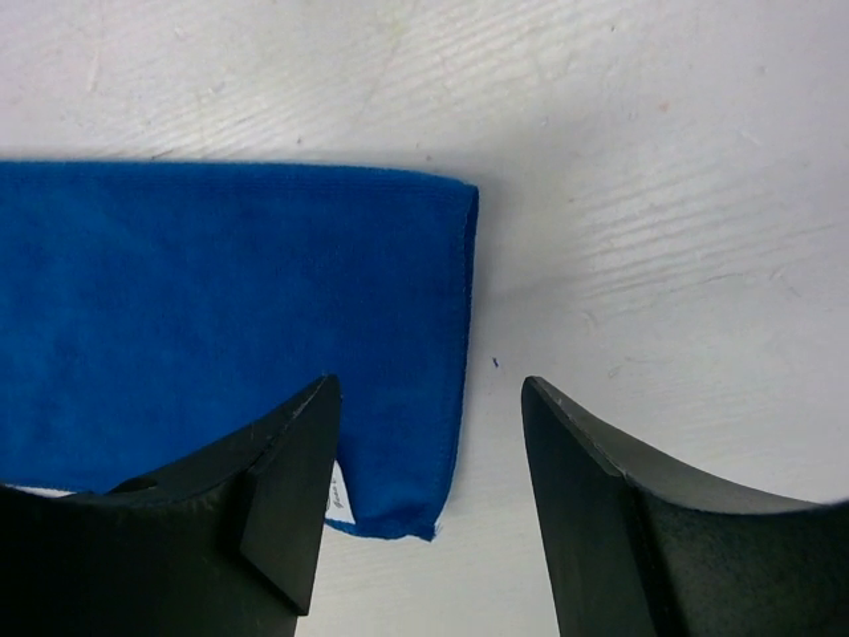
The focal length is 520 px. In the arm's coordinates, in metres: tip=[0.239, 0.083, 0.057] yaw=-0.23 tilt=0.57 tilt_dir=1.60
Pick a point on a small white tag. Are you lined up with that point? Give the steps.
Small white tag: at (340, 511)
Where the gripper would land: (451, 337)
Error right in the picture: about -0.047 m
Error up in the picture: about -0.082 m
Picture right, in the arm's axes = (cos(yaw), sin(yaw)) = (cos(-0.23), sin(-0.23)) = (0.974, -0.228)
Picture up, in the arm's axes = (-sin(yaw), cos(yaw)) = (0.228, 0.974)
Move = error right * picture right + error up * picture up = -0.047 * (0.974, -0.228) + (-0.082) * (0.228, 0.974) = (-0.064, -0.069) m
Goal = tip + move = (0.239, 0.083) + (-0.064, -0.069) = (0.175, 0.014) m
Length of the move = sqrt((-0.064)^2 + (-0.069)^2) = 0.094 m
Lined up (within 0.02 m)? 0.094 >= 0.02, so no
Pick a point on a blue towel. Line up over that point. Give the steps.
Blue towel: at (178, 295)
Where the gripper would land: (451, 337)
Error right in the picture: about -0.105 m
Error up in the picture: about 0.012 m
Picture right, in the arm's axes = (cos(yaw), sin(yaw)) = (cos(-0.23), sin(-0.23)) = (0.974, -0.228)
Picture up, in the arm's axes = (-sin(yaw), cos(yaw)) = (0.228, 0.974)
Move = error right * picture right + error up * picture up = -0.105 * (0.974, -0.228) + 0.012 * (0.228, 0.974) = (-0.100, 0.036) m
Goal = tip + move = (0.239, 0.083) + (-0.100, 0.036) = (0.139, 0.119) m
Length of the move = sqrt((-0.100)^2 + 0.036^2) = 0.106 m
Lined up before moving (within 0.02 m)? 0.106 >= 0.02, so no
